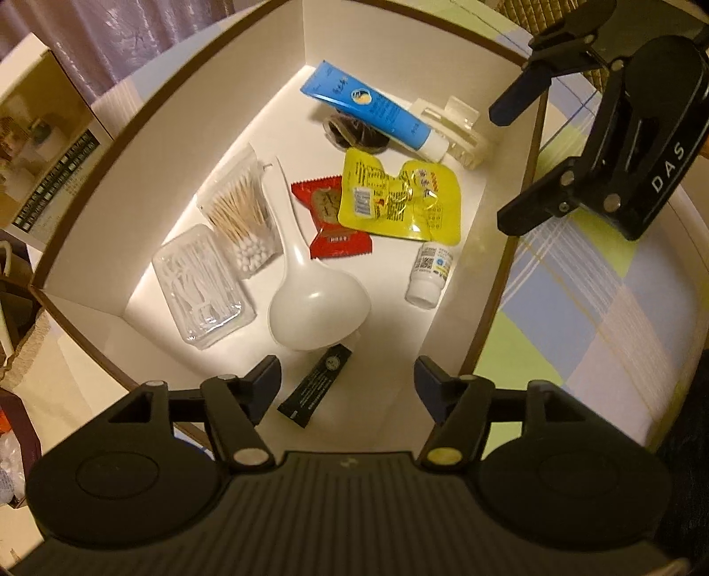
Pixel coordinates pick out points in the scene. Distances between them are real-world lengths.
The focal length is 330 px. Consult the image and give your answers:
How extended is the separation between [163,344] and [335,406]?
14.8cm

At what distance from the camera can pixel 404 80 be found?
28.8 cm

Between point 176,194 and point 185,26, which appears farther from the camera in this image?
point 185,26

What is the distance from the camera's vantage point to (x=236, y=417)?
0.075 m

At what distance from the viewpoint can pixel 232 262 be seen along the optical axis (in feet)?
0.803

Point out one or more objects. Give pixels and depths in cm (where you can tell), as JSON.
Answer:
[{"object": "white spoon", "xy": [310, 301], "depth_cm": 23.7}, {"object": "yellow pouch", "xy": [398, 202], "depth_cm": 26.2}, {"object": "blue tube", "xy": [372, 110], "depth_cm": 25.6}, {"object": "dark green lip gel tube", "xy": [314, 385], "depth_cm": 22.9}, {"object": "small white pill bottle", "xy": [429, 275], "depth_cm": 23.5}, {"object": "printed carton", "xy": [40, 146]}]

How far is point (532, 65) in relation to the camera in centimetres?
14.9

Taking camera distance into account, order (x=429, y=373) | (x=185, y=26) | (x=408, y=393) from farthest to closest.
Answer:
(x=185, y=26) → (x=408, y=393) → (x=429, y=373)

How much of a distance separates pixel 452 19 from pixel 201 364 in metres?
0.560

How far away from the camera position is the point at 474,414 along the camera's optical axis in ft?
0.241

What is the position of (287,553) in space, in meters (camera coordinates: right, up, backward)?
(-0.009, -0.040, -0.036)

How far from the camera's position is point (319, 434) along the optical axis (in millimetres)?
226

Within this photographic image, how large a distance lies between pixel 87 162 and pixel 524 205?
33.1 cm

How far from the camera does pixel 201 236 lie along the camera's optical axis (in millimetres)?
240

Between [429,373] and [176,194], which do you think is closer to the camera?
[429,373]

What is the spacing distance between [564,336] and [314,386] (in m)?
0.228

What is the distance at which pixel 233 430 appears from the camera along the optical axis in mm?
69

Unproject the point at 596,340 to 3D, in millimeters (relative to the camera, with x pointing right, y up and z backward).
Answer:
(245, -57, -254)
